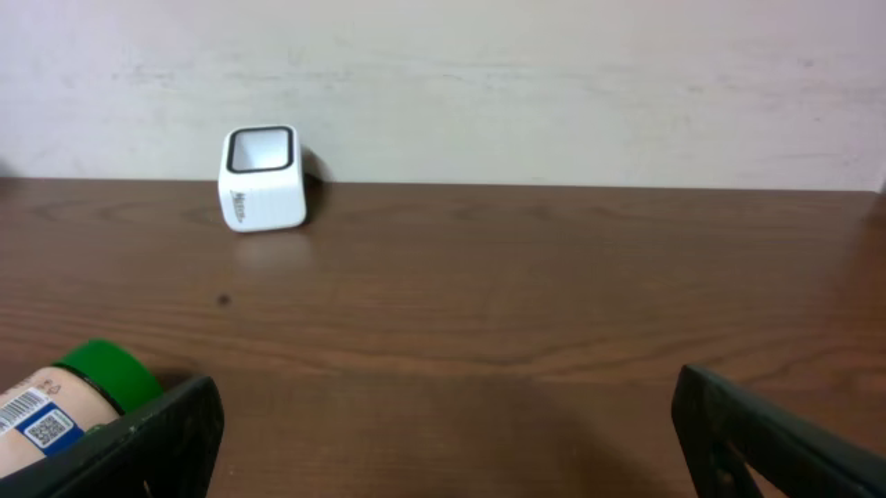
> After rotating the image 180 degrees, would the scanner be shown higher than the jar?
No
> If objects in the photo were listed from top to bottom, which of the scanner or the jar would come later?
The jar
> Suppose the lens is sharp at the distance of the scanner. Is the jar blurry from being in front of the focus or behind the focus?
In front of the focus
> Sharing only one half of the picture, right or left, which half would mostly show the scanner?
Left
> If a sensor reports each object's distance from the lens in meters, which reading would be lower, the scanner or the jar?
The jar
